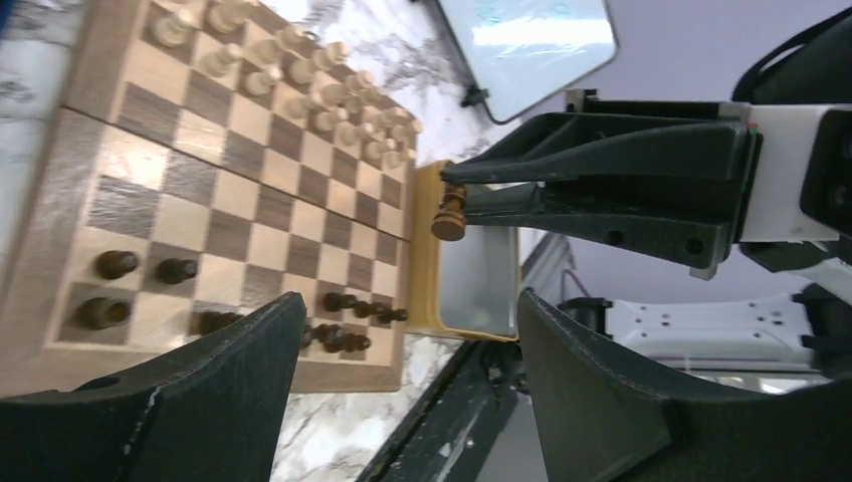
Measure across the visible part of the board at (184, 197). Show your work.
True span ≈ 29.4 cm
Edge pixels: (34, 197), (411, 197)
Span in pixels = 411 - 34 = 377 px
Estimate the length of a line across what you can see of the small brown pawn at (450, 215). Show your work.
True span ≈ 2.6 cm
Edge pixels: (446, 240), (456, 186)
Span in pixels = sqrt((456 - 446)^2 + (240 - 186)^2) = 55 px
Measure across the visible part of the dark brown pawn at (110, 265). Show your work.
True span ≈ 2.2 cm
Edge pixels: (94, 265), (138, 265)
Span in pixels = 138 - 94 = 44 px
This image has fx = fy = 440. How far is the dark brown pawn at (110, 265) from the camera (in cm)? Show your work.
Distance = focal length * true span / span in pixels = 440 * 2.2 / 44 = 22.0 cm
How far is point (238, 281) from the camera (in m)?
0.290
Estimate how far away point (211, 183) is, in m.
0.282
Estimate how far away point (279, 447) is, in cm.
32.6
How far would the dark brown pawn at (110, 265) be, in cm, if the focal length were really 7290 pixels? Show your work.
Distance = focal length * true span / span in pixels = 7290 * 2.2 / 44 = 364.5 cm
